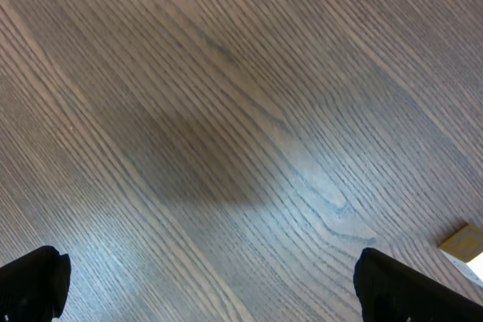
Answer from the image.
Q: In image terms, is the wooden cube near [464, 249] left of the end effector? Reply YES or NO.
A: NO
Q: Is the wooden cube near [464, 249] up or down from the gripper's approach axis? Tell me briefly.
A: Move down.
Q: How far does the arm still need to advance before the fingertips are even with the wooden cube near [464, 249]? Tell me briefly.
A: Still 90 mm.
